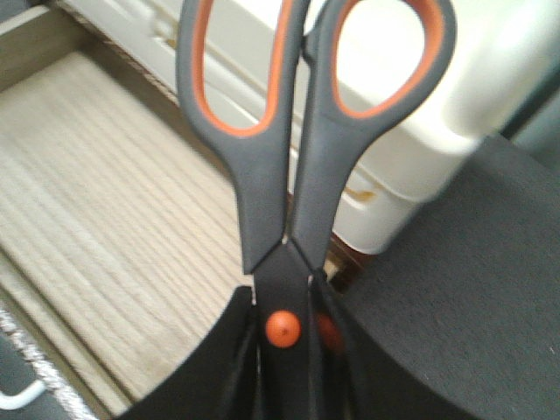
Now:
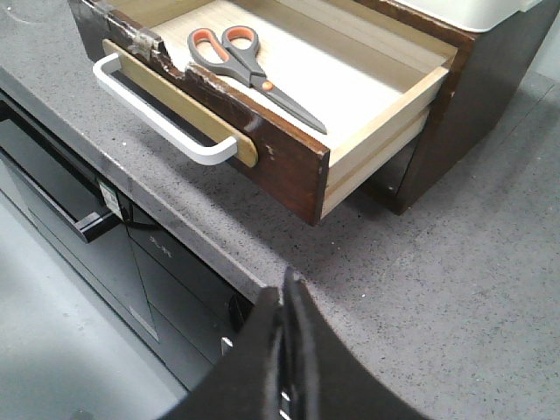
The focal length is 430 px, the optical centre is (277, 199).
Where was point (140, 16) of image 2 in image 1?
out of view
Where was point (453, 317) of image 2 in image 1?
out of view
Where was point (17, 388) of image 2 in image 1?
out of view
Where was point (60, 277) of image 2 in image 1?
out of view
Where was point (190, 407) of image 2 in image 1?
on the gripper
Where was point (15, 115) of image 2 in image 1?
out of view
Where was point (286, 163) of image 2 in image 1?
out of view
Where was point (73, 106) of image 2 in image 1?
out of view
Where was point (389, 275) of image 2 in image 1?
out of view
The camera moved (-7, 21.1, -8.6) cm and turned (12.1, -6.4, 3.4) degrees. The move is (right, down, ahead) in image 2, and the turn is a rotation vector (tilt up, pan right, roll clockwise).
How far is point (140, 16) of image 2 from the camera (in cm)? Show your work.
In image 1: out of view, so can't triangulate
Depth ≈ 46.9 cm
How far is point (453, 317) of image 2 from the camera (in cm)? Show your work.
In image 1: out of view, so can't triangulate
Depth ≈ 40.3 cm
